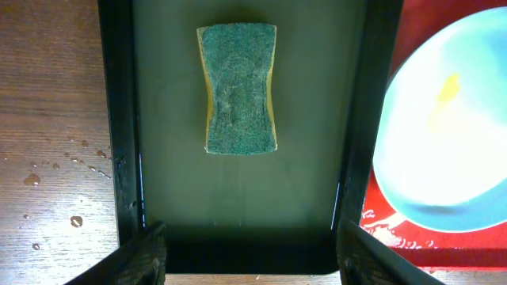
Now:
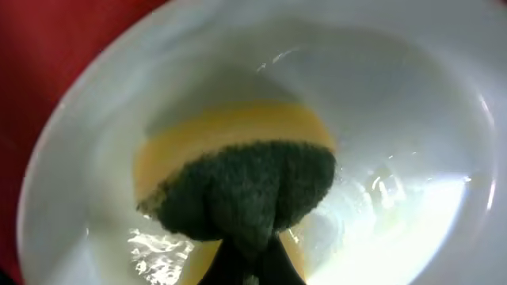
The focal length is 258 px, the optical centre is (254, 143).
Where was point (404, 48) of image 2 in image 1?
out of view
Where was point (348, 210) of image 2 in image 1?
[482, 124]
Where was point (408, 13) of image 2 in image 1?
out of view
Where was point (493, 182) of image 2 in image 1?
out of view
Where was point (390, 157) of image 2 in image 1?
out of view
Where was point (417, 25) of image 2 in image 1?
out of view
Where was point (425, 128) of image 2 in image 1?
out of view
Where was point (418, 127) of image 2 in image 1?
out of view
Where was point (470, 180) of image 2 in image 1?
out of view
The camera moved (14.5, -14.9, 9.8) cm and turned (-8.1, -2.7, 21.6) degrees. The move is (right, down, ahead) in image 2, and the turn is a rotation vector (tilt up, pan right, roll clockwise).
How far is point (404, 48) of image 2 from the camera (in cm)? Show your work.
Match in image 1: out of view, so can't triangulate
Depth by eye ≈ 8.6 cm
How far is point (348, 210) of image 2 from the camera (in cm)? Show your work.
Match in image 1: (482, 124)
Lens distortion: small
Without the rotation = (482, 124) rotated by (8.1, 2.7, -21.6) degrees = (483, -8)
Parallax in y = -8 - 210 = -218 px
Pixels from centre = -8 - 143 = -151 px
Depth = (focal length × move down - pixels from centre × move ahead) / parallax = (258 × (-14.9) - (-151) × 9.8) / (-218) = (-3844.2 - (-1479.8)) / (-218) = -2364.4 / (-218) = 10.8 cm
